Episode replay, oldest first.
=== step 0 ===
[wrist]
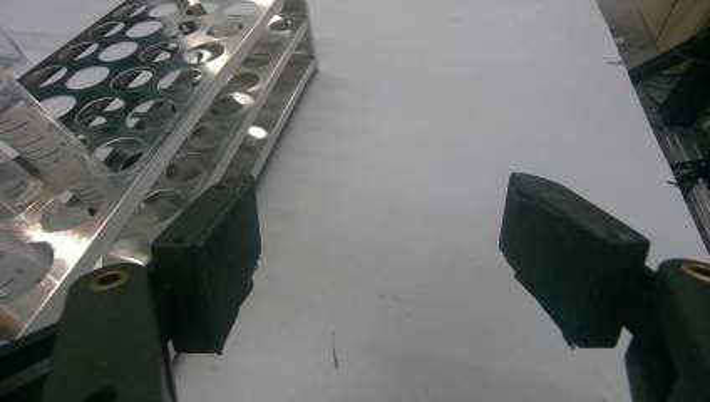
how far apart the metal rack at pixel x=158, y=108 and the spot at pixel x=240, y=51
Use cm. 5.0
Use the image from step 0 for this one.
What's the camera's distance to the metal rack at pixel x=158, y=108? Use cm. 14.5
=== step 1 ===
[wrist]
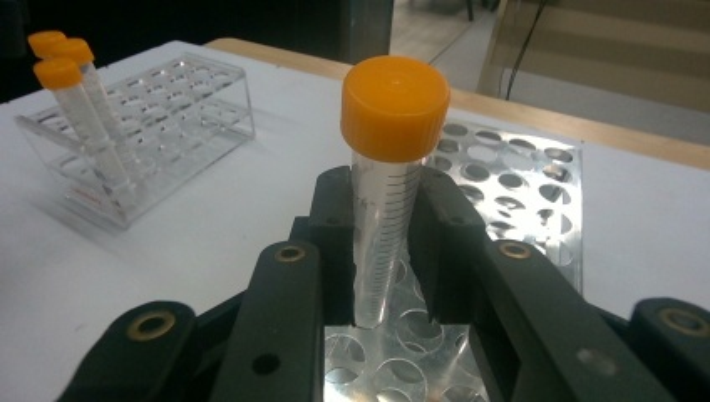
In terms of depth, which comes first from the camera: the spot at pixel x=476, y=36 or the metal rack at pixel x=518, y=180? metal rack at pixel x=518, y=180
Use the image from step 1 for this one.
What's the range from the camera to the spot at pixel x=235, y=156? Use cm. 35.3
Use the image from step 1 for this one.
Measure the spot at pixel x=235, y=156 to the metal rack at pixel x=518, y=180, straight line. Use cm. 25.5
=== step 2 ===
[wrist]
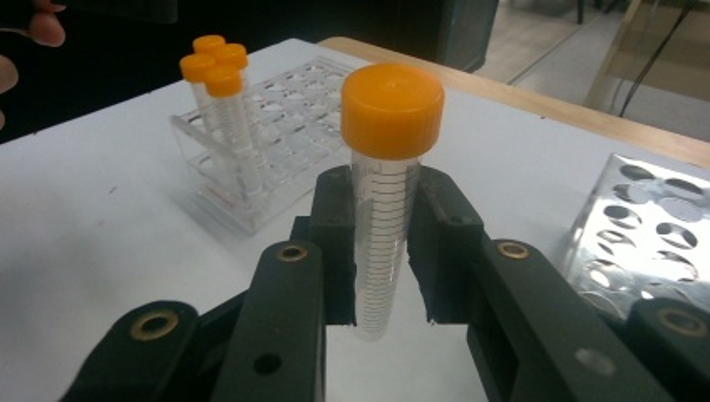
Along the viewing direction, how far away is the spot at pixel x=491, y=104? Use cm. 42.9
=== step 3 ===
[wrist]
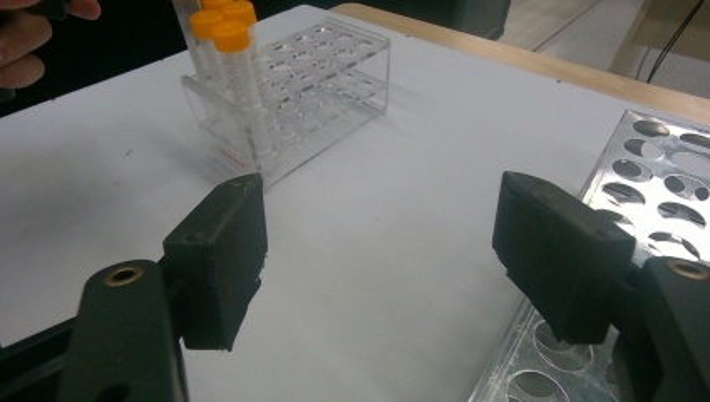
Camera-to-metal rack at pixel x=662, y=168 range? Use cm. 18.9
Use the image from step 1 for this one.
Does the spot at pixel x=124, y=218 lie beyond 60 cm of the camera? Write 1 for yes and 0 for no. 0
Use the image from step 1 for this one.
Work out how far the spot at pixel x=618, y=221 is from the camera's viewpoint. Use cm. 30.3
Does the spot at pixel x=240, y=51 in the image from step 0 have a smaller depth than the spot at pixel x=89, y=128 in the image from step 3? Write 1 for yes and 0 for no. 1
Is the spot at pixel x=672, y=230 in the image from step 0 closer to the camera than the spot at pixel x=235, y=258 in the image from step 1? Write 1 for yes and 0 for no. 1
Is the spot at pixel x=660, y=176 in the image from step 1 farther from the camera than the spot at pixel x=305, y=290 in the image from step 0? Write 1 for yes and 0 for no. 1
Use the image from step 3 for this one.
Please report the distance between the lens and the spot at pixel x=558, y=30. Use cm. 220.8
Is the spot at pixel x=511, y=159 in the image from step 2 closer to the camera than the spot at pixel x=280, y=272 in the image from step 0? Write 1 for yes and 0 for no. 0
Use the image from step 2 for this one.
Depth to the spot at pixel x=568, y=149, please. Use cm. 36.2
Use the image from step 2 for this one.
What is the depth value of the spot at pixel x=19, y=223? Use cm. 28.8
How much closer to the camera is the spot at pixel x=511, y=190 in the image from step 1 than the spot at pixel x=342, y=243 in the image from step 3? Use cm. 3.9
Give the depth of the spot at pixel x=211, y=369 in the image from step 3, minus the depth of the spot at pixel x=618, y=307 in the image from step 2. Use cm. 4.5
